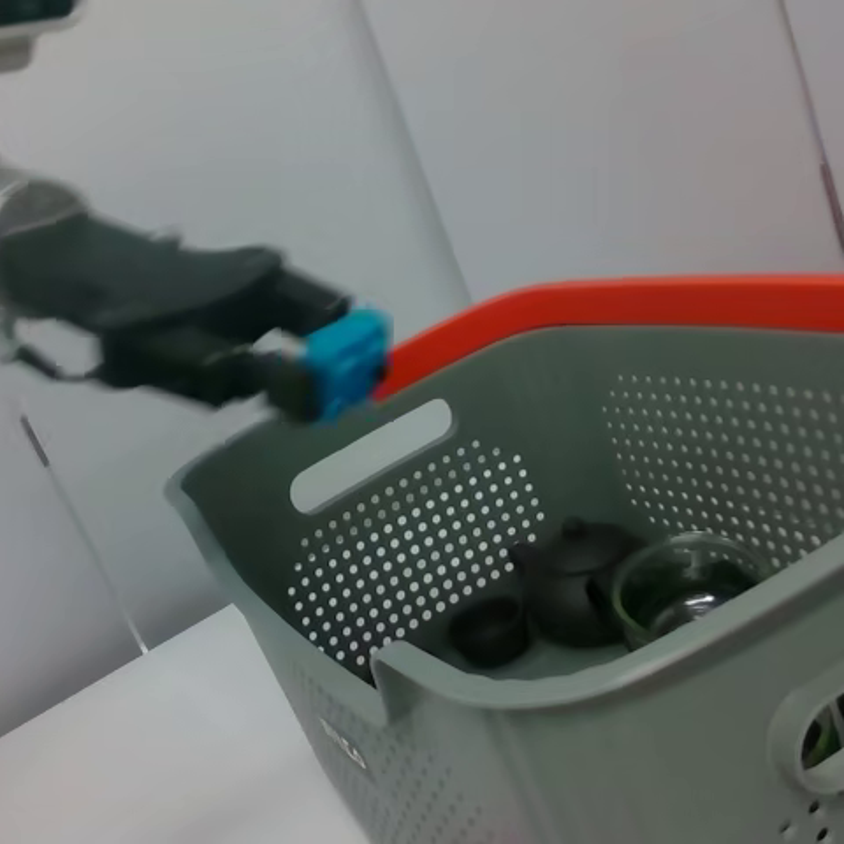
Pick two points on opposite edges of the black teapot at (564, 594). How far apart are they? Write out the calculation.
Actual size ≈ 7.0 cm
Edges: (554, 640), (581, 520)
Size in the image = √((581 − 554)² + (640 − 520)²) = 123 px
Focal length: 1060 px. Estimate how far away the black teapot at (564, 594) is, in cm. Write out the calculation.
Depth = focal length × actual size ÷ size in the image = 1060 × 7.0 ÷ 123 = 60.3 cm
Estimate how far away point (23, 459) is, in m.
0.820
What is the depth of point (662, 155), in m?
0.588
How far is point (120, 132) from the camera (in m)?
0.781
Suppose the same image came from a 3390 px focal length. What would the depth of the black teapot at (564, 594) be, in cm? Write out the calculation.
Depth = focal length × actual size ÷ size in the image = 3390 × 7.0 ÷ 123 = 192.9 cm
